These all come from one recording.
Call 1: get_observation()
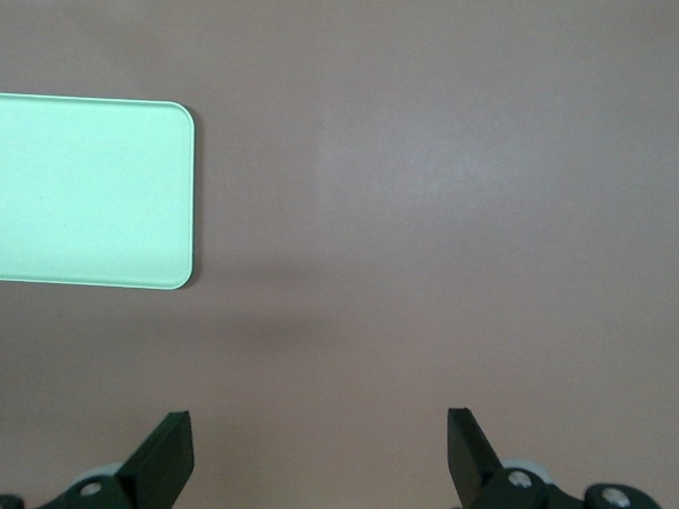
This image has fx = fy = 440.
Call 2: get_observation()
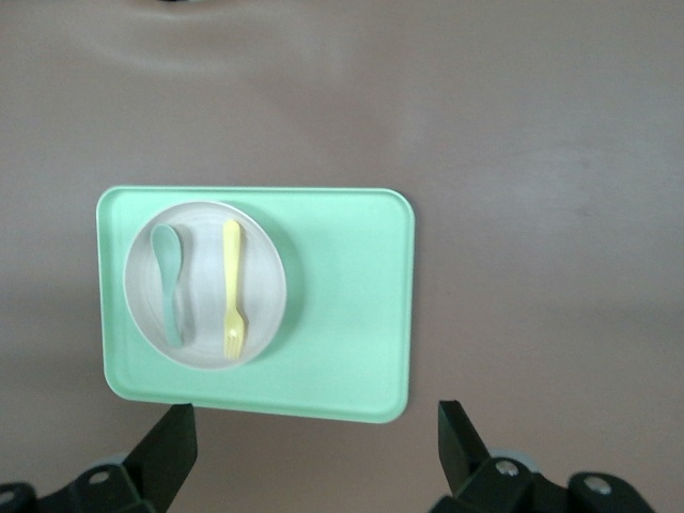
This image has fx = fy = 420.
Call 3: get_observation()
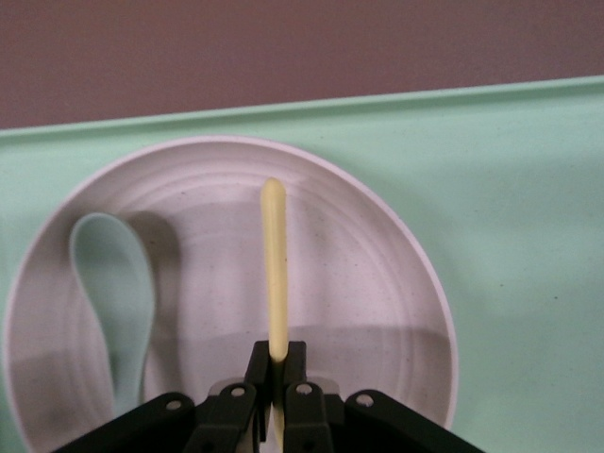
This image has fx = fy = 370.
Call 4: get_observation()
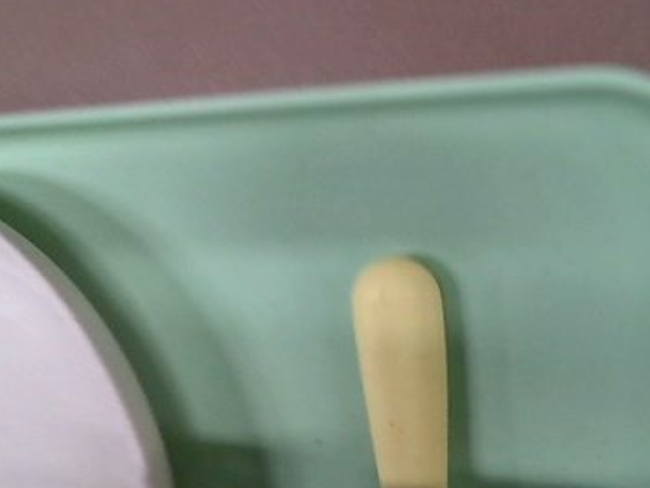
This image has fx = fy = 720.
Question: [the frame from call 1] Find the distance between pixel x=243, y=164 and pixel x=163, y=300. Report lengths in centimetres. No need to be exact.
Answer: 23 centimeters

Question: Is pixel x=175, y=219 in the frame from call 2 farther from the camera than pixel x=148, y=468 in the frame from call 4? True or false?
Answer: True

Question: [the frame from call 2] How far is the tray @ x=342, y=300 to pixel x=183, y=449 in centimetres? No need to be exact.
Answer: 34 centimeters

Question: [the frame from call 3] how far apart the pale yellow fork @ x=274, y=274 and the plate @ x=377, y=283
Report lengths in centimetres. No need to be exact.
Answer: 6 centimeters

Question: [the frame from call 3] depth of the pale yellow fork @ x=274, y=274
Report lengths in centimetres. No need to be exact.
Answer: 14 centimeters

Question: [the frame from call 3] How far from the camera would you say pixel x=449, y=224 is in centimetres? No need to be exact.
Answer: 17 centimeters

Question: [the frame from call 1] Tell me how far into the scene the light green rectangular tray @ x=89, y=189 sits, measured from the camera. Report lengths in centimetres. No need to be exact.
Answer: 63 centimeters

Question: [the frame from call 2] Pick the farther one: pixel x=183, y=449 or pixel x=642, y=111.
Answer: Pixel x=642, y=111

